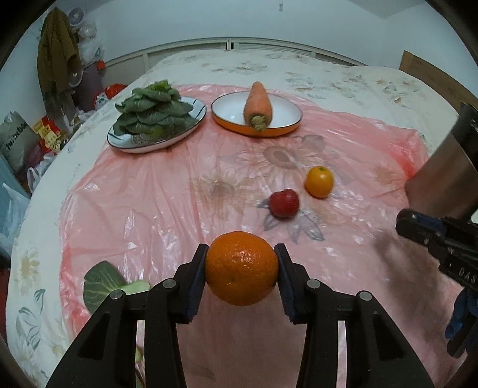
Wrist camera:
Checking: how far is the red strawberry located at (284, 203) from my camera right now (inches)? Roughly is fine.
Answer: Approximately 7 in.
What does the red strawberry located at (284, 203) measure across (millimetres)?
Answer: Looks like 32 mm.
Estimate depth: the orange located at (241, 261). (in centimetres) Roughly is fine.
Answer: I'd estimate 9 cm.
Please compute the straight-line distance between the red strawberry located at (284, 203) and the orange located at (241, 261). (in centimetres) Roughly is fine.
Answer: That's roughly 10 cm.
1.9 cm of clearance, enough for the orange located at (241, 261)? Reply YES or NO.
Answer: NO
